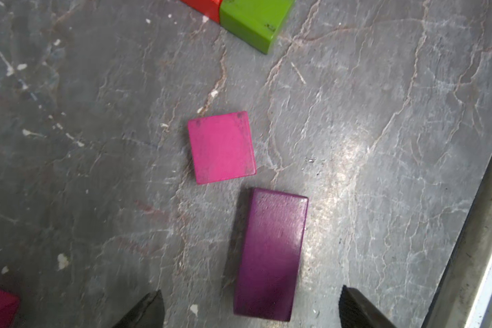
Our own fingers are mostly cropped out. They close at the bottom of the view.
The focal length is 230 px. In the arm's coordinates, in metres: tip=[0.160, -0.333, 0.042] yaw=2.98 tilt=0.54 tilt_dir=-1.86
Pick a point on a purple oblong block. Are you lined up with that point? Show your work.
Purple oblong block: at (269, 253)
Going straight down, the gripper lands at: (249, 288)
Error right in the image ≈ 0.010 m
Error up in the image ≈ 0.016 m
Image right, in the arm's axes = (cos(yaw), sin(yaw)) = (cos(2.98), sin(2.98)) = (-0.987, 0.161)
Image up, in the arm's axes = (-sin(yaw), cos(yaw)) = (-0.161, -0.987)
Move = error right × image right + error up × image up = 0.010 × (-0.987, 0.161) + 0.016 × (-0.161, -0.987) = (-0.012, -0.014) m
Target = tip + move = (0.160, -0.333) + (-0.012, -0.014) = (0.148, -0.347) m
Distance to move = √((-0.012)² + (-0.014)²) = 0.018 m
Lined up (within 0.02 m)? 0.018 < 0.02, so yes
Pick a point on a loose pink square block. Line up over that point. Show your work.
Loose pink square block: at (221, 146)
Going straight down, the gripper lands at: (249, 288)
Error right in the image ≈ -0.015 m
Error up in the image ≈ 0.064 m
Image right, in the arm's axes = (cos(yaw), sin(yaw)) = (cos(2.98), sin(2.98)) = (-0.987, 0.161)
Image up, in the arm's axes = (-sin(yaw), cos(yaw)) = (-0.161, -0.987)
Move = error right × image right + error up × image up = -0.015 × (-0.987, 0.161) + 0.064 × (-0.161, -0.987) = (0.005, -0.066) m
Target = tip + move = (0.160, -0.333) + (0.005, -0.066) = (0.165, -0.399) m
Distance to move = √(0.005² + (-0.066)²) = 0.066 m
Already lined up (within 0.02 m)? 0.066 ≥ 0.02, so no
